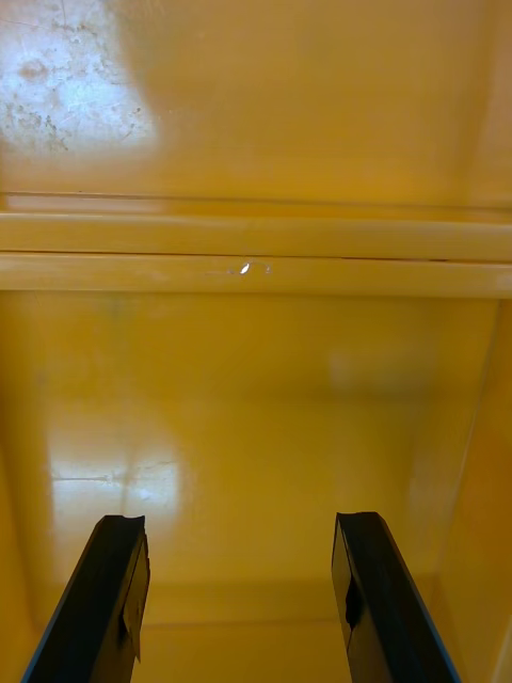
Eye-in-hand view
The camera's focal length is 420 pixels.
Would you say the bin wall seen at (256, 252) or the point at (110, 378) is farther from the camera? The point at (110, 378)
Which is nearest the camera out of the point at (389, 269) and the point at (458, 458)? The point at (389, 269)
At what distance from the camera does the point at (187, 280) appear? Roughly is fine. Approximately 168 mm
